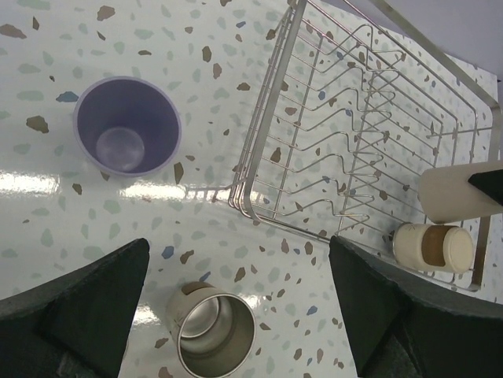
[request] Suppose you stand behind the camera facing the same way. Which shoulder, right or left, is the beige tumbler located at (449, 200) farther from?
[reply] left
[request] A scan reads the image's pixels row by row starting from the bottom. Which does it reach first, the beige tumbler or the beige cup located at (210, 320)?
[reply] the beige cup
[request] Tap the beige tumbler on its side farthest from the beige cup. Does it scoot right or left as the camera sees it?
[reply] left
